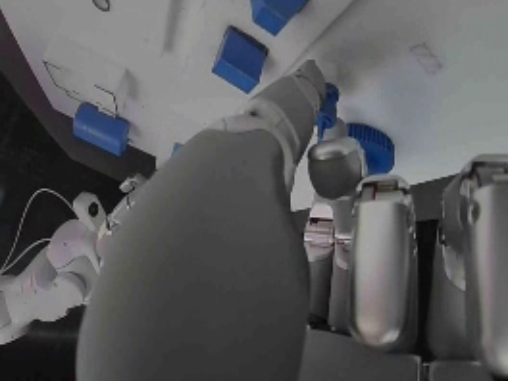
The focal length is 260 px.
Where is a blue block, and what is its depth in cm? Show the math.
Pixel: (239, 60)
Endpoints: (218, 52), (263, 68)
Apparent size = √((263 - 218)² + (68 - 52)²) = 48 px
Real size ≈ 2.2 cm
Depth = focal length × real size / apparent size = 260 × 2.2 / 48 = 11.9 cm
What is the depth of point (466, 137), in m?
0.15
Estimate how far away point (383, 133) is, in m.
0.17
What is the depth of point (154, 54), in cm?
14.8
